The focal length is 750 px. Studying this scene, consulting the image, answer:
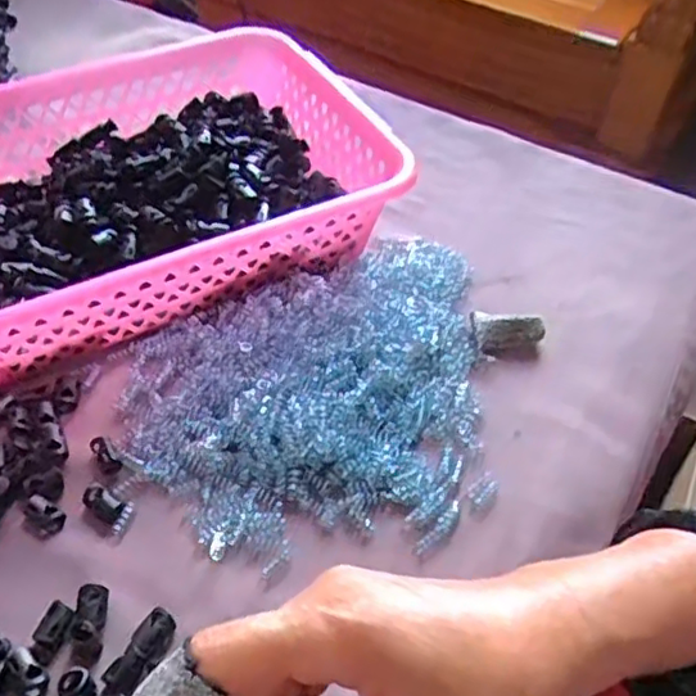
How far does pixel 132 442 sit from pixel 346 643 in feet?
0.693

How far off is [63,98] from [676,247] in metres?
0.440

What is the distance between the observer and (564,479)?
406mm

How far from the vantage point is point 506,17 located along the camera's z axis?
4.231ft

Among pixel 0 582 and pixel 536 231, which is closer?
pixel 0 582

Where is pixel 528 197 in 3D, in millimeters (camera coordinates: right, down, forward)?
(137, -114, 585)

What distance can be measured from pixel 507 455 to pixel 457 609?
18.1cm

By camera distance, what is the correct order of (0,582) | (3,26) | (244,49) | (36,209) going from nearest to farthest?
1. (0,582)
2. (36,209)
3. (244,49)
4. (3,26)

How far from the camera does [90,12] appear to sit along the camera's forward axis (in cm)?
73.4

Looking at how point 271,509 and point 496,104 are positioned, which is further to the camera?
point 496,104

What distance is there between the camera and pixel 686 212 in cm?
58.5

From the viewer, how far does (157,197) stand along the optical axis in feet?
1.576

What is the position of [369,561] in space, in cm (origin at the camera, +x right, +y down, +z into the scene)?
(1.0, 10.6, 36.7)

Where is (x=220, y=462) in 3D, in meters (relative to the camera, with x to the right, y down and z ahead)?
(-0.068, 0.061, 0.389)

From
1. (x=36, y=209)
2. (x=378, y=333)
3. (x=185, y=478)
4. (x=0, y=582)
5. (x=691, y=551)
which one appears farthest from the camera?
(x=36, y=209)

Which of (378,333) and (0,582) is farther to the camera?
(378,333)

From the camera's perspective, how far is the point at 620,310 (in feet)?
1.635

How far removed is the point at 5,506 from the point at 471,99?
130.9 centimetres

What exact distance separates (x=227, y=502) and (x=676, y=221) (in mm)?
399

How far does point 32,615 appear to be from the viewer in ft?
1.088

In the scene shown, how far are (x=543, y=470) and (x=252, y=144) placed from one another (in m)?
0.295

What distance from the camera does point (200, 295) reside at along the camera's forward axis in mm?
444

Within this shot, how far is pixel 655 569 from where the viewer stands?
0.901 ft
